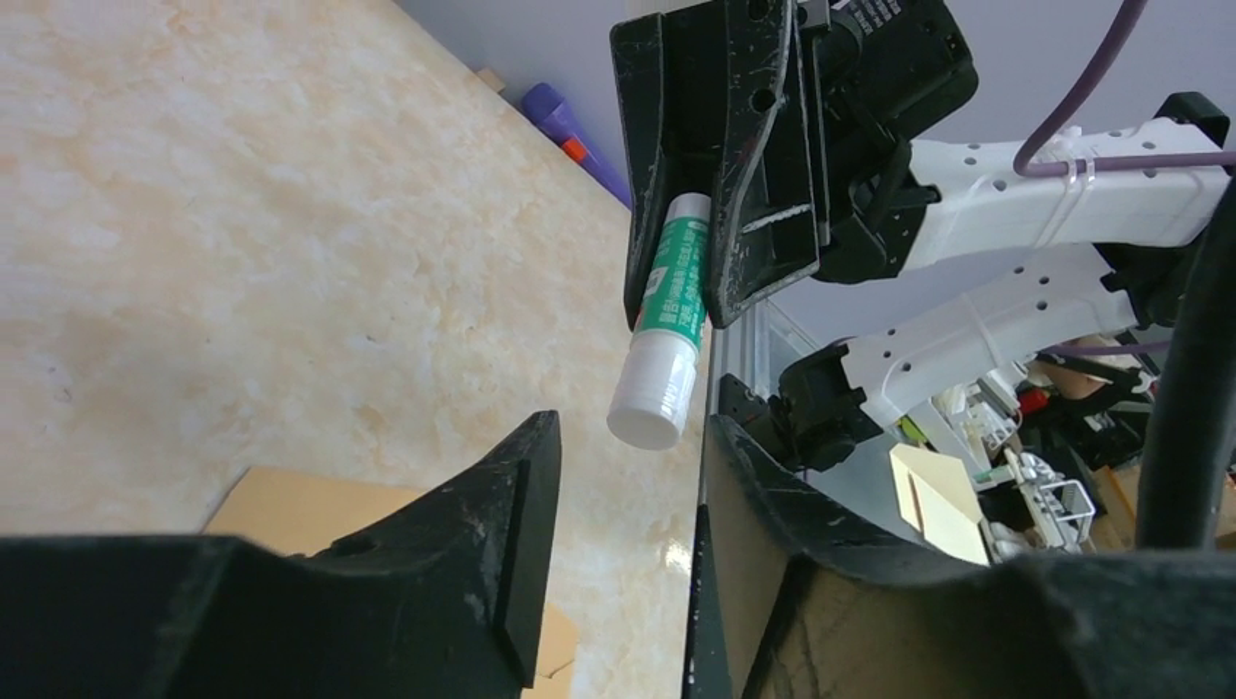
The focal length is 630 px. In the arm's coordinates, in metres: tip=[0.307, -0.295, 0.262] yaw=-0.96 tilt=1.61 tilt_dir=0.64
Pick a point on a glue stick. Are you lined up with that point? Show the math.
Glue stick: at (650, 404)
Where the gripper would land if lowered straight down: (298, 671)
Error right in the image ≈ 0.005 m
Error up in the image ≈ 0.009 m
Image right, in the arm's axes = (cos(yaw), sin(yaw)) = (cos(-0.96), sin(-0.96)) = (0.574, -0.819)
Image up, in the arm's axes = (-sin(yaw), cos(yaw)) = (0.819, 0.574)
Move = error right × image right + error up × image up = 0.005 × (0.574, -0.819) + 0.009 × (0.819, 0.574) = (0.010, 0.001) m
New position = tip + move = (0.307, -0.295) + (0.010, 0.001) = (0.317, -0.294) m
Distance to move = √(0.010² + 0.001²) = 0.010 m
Lined up (within 0.02 m)? 0.010 < 0.02, so yes
